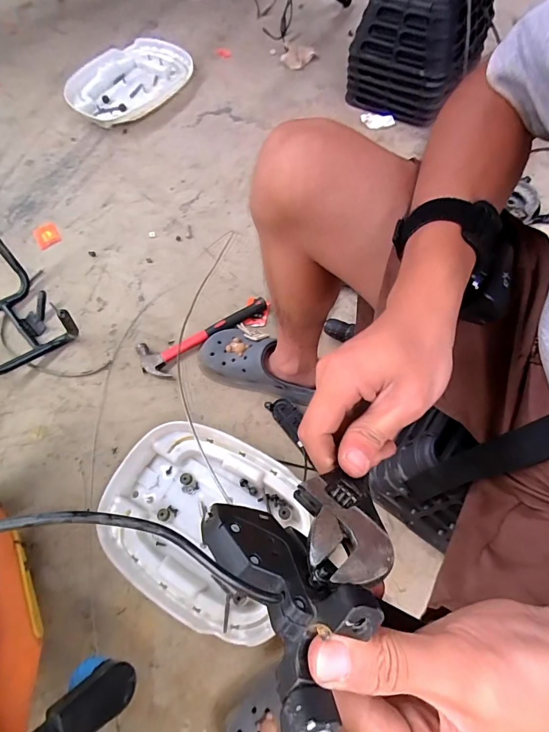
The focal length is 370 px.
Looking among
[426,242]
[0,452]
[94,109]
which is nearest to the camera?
[426,242]

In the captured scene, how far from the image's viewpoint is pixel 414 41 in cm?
85.0

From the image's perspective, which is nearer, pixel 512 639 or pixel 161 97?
pixel 512 639

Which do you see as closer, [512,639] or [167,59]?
[512,639]

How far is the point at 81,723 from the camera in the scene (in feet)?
0.73

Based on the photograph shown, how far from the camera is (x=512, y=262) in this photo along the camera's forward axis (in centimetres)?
31.4

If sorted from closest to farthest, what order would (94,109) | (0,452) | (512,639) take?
(512,639), (0,452), (94,109)

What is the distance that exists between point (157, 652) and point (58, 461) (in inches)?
14.54

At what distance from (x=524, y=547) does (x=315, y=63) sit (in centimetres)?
133.6

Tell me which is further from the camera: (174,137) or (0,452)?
(174,137)

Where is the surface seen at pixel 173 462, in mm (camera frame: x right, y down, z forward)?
(-179, 172, 659)

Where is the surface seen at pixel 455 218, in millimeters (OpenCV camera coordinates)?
(123, -100, 256)

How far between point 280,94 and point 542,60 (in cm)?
104.0

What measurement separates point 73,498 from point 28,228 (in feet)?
2.27

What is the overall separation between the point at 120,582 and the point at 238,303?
0.56m

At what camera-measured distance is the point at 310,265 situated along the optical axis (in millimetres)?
408

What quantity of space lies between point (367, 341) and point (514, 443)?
21.3cm

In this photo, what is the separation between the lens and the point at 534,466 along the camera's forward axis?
0.32m

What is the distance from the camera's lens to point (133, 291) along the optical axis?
0.85m

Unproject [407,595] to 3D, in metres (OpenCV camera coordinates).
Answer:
(0.207, 0.356, 0.565)

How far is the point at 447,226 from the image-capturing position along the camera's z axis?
0.832 feet

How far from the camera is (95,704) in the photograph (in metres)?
0.23

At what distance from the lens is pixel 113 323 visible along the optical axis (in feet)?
2.66
